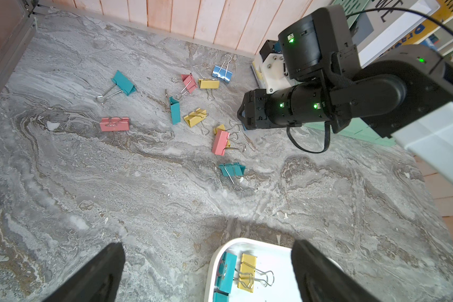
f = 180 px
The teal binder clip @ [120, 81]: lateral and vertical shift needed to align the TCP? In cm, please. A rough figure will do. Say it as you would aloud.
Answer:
Left nineteen centimetres, up three centimetres
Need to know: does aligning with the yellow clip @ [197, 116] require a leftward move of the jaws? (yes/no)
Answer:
Yes
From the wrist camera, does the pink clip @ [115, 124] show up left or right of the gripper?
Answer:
Left
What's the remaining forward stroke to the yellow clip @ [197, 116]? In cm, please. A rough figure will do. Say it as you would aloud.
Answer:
Thirty-three centimetres
